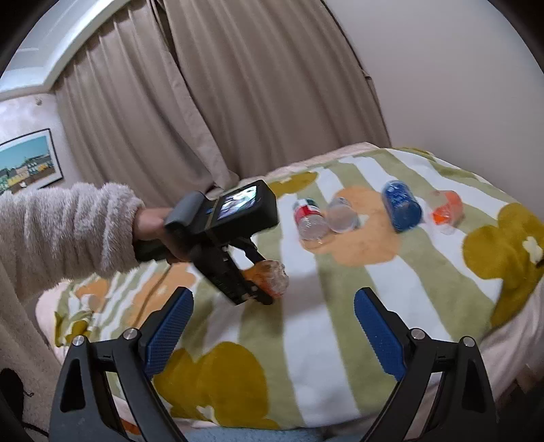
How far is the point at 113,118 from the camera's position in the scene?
0.955 metres

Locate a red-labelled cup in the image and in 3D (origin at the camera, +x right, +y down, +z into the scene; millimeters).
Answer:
(307, 219), at (70, -21, 409)

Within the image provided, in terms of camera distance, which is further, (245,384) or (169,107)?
(169,107)

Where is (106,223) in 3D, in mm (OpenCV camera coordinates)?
(-207, -8, 199)

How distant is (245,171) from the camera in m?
1.228

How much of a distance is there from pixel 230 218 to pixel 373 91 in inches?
45.79

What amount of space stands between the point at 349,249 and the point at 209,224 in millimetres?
253

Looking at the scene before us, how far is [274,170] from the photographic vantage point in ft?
4.010

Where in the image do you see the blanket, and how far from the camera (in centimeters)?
(340, 322), 24.2 centimeters

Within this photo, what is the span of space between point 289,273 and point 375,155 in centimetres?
47.5

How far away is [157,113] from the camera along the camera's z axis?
94.3 cm

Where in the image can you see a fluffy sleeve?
(68, 234)

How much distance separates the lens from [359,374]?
17.8 cm

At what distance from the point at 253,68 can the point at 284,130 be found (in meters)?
0.411

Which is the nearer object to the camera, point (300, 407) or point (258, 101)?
point (300, 407)

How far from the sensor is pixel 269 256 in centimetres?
43.0

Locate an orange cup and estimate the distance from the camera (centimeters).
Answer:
[446, 211], 28.3 centimeters

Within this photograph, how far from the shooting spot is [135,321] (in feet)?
1.343

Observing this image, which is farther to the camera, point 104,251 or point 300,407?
point 104,251

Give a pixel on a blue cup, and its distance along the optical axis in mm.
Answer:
(401, 205), 310 mm

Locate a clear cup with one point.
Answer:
(341, 214)

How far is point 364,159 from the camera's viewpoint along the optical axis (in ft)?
1.897

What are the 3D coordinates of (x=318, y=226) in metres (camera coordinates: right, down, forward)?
(0.091, -0.008, 0.410)
